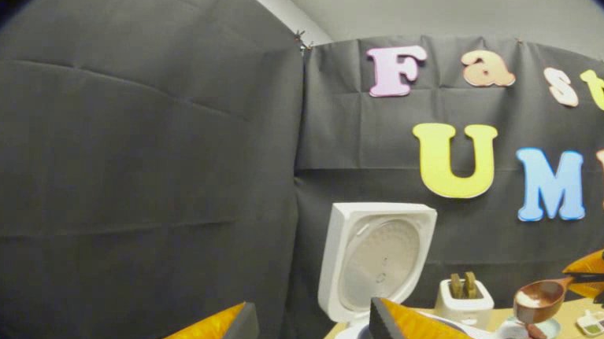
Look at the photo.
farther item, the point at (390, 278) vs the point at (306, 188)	the point at (306, 188)
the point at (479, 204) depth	75.6 centimeters
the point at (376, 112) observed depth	105.2 centimeters
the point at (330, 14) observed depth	248.0 centimeters
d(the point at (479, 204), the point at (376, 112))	61.3 centimeters
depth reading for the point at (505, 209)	70.0 centimeters
